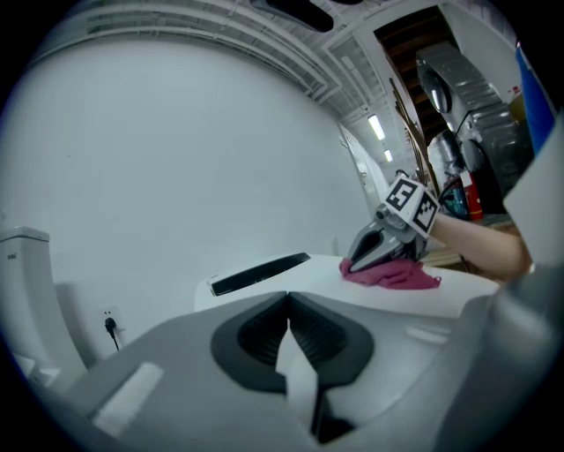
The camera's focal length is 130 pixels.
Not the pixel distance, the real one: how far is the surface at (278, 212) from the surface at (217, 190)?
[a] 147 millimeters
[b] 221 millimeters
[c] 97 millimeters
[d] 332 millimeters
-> [d]
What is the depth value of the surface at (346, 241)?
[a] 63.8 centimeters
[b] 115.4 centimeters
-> [b]
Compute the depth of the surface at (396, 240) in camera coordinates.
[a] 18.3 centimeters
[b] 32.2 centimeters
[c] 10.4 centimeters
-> [a]
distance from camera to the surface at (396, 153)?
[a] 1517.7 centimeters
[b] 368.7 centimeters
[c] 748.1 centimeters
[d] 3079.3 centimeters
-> [b]
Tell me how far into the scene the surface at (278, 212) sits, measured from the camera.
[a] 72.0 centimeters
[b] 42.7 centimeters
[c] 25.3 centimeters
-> [a]
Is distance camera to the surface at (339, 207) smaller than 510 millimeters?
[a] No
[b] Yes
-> [a]
